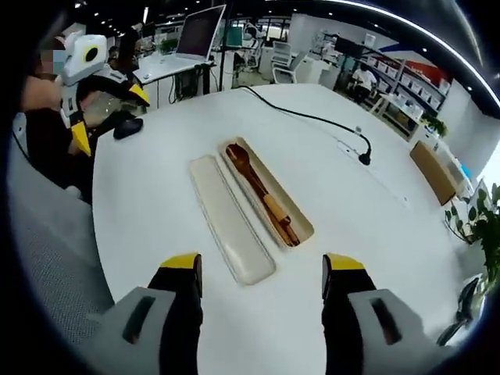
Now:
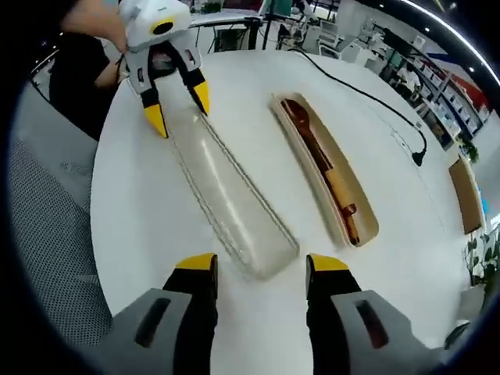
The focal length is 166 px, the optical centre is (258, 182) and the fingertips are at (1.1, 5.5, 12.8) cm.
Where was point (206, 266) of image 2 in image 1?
[189, 264]
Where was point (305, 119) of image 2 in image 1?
[245, 159]
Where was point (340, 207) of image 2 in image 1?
[277, 221]
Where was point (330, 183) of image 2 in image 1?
[267, 205]
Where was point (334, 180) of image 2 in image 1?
[270, 202]
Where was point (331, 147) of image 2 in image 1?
[268, 176]
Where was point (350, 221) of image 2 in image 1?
[289, 229]
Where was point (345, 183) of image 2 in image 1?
[281, 201]
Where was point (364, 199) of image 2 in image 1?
[297, 210]
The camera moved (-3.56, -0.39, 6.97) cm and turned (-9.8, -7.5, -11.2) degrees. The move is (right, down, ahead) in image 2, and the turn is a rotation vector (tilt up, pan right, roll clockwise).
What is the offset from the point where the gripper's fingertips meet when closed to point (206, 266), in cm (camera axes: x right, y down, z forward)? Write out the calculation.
Match in image 1: (189, 264)
Lens distortion: too large to triangulate
Estimated depth ≈ 8.9 cm
Right of the camera ≈ -3.2 cm
Down from the camera ≈ 5.1 cm
From the fingertips = (right, down, depth) − fingertips = (-3.2, 5.1, 8.9) − (1.1, 5.5, 12.8) = (-4.3, -0.4, -3.9) cm
Is that point where the fingertips would close? maybe
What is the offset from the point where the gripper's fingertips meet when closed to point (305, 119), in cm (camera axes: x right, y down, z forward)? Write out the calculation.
Match in image 1: (245, 159)
Lens distortion: too large to triangulate
Estimated depth ≈ 20.4 cm
Right of the camera ≈ 6.3 cm
Down from the camera ≈ -8.4 cm
From the fingertips = (right, down, depth) − fingertips = (6.3, -8.4, 20.4) − (1.1, 5.5, 12.8) = (5.2, -13.9, 7.6) cm
Is that point where the fingertips would close? no
